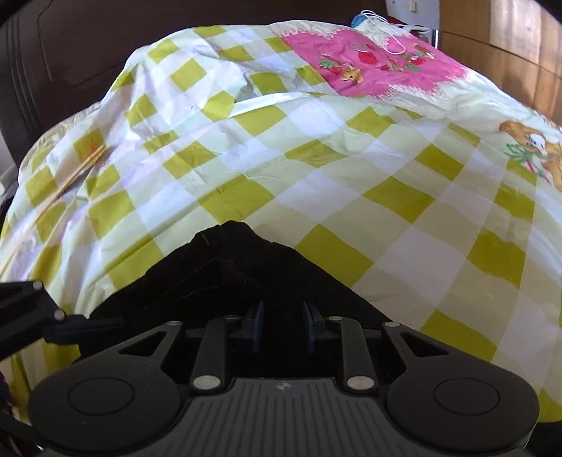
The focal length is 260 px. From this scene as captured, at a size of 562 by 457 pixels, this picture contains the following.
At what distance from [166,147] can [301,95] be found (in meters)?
0.208

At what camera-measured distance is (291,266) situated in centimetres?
15.0

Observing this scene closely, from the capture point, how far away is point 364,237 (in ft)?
0.637

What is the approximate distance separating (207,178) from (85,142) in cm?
27.8

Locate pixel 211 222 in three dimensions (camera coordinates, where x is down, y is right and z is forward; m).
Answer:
(-0.019, -0.061, 0.225)

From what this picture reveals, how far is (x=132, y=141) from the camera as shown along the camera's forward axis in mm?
356

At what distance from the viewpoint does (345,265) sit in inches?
7.06

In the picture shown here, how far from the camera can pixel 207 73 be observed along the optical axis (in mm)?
380

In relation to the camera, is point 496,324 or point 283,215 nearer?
point 496,324

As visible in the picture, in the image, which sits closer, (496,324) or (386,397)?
(386,397)

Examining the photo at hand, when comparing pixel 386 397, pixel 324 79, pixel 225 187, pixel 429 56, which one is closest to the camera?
pixel 386 397

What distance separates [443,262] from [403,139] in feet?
0.650

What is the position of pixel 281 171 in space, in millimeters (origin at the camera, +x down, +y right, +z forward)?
(-75, 0, 265)

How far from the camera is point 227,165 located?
281 mm

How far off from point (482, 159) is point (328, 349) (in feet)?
1.152

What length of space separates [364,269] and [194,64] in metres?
0.457

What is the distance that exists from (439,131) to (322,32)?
1.451 ft

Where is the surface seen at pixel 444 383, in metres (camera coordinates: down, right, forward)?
(0.034, 0.040, 0.049)

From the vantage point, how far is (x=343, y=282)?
0.559ft

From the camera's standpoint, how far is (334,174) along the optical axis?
0.838ft

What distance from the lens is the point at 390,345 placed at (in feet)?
0.237

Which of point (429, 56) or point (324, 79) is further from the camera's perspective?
point (429, 56)

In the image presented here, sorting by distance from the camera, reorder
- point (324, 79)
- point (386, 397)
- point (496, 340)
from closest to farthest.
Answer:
point (386, 397) < point (496, 340) < point (324, 79)
